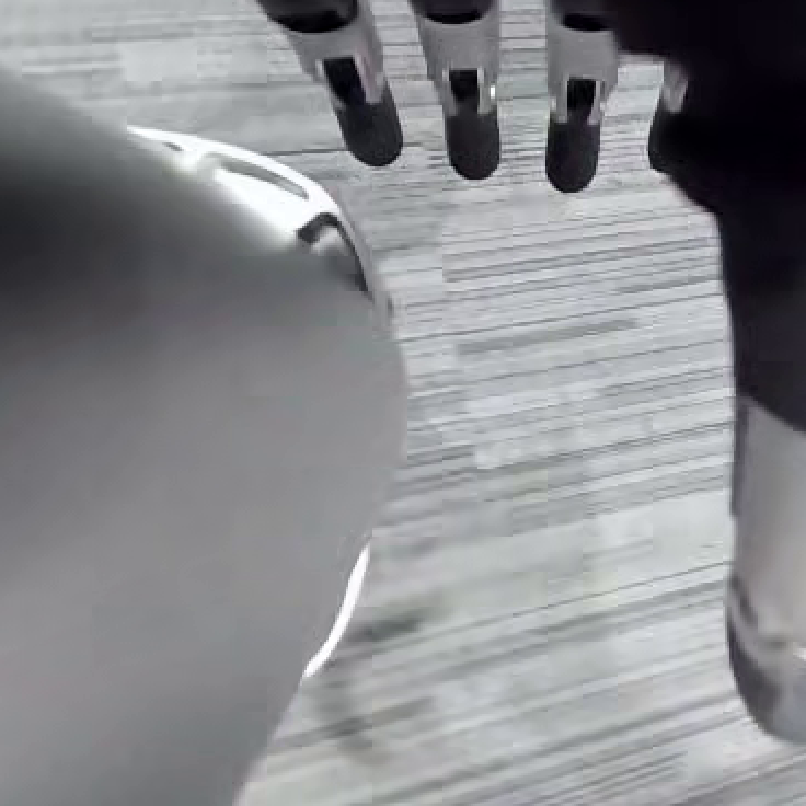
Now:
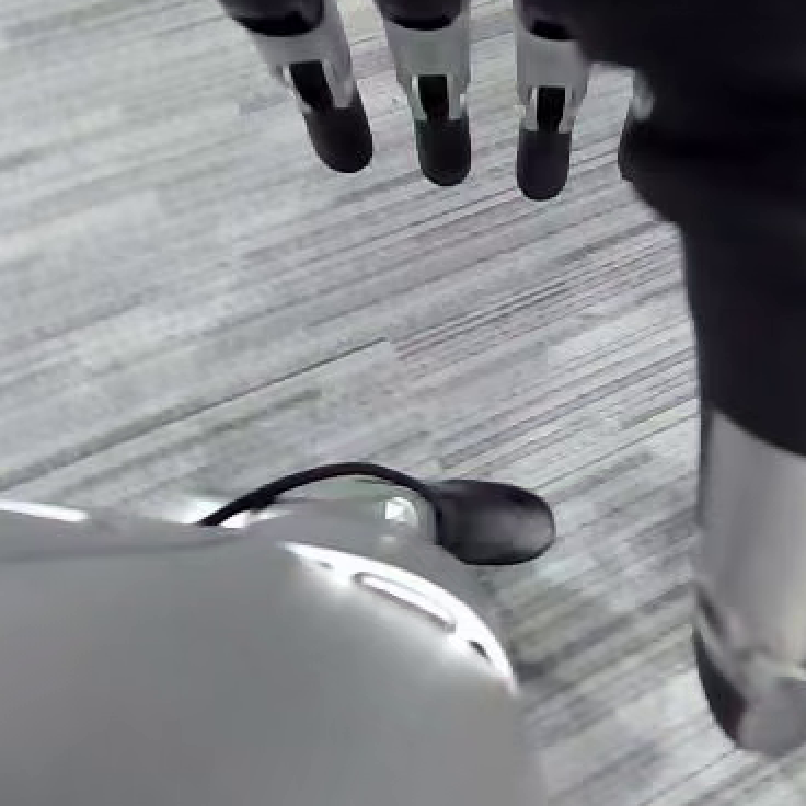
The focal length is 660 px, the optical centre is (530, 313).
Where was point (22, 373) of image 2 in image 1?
[53, 68]
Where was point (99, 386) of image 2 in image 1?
[126, 101]
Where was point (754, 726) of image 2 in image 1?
on the gripper
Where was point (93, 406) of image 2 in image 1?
[117, 118]
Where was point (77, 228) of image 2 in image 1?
out of view
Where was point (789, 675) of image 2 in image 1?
on the gripper
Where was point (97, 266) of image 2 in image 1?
out of view
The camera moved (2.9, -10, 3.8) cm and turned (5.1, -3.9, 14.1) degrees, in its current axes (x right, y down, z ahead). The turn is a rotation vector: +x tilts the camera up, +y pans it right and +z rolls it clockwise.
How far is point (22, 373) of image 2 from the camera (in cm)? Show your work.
In image 1: (53, 68)
Lens distortion: small
Corrected for the turn = (53, 68) rotated by (-5.1, 3.9, -14.1) degrees = (92, 251)
Shift in y = 251 - 373 = -122 px
Pixels from centre = 251 - 313 = -62 px
Depth = (focal length × move down - pixels from centre × move ahead) / shift = (660 × (-10) - (-62) × 3.8) / (-122) = (-6600 - (-235.6)) / (-122) = -6364.4 / (-122) = 52.2 cm
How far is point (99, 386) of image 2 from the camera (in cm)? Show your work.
In image 1: (126, 101)
Lens distortion: small
Corrected for the turn = (126, 101) rotated by (-5.1, 3.9, -14.1) degrees = (162, 263)
Shift in y = 263 - 386 = -123 px
Pixels from centre = 263 - 313 = -50 px
Depth = (focal length × move down - pixels from centre × move ahead) / shift = (660 × (-10) - (-50) × 3.8) / (-123) = (-6600 - (-190)) / (-123) = -6410 / (-123) = 52.1 cm
